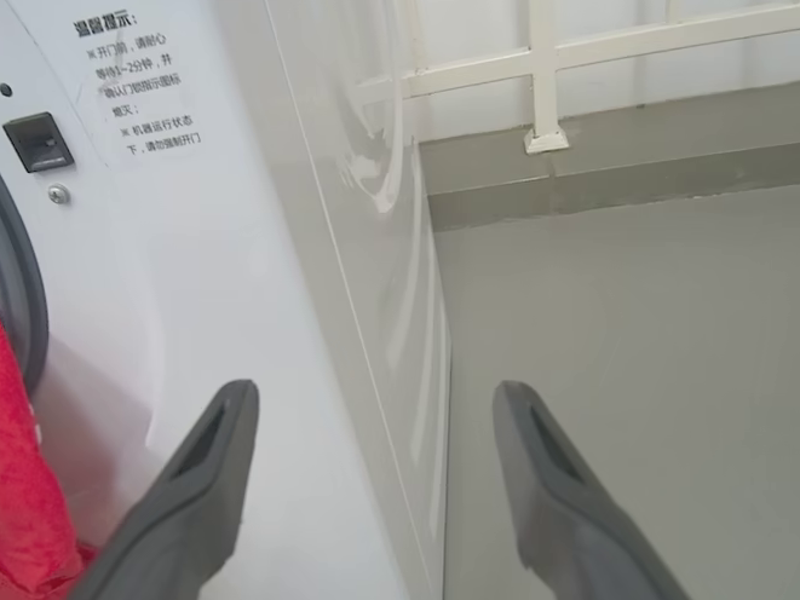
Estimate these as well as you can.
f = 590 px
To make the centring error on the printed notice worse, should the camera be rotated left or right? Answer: Right.
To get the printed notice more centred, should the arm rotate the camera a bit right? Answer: No.
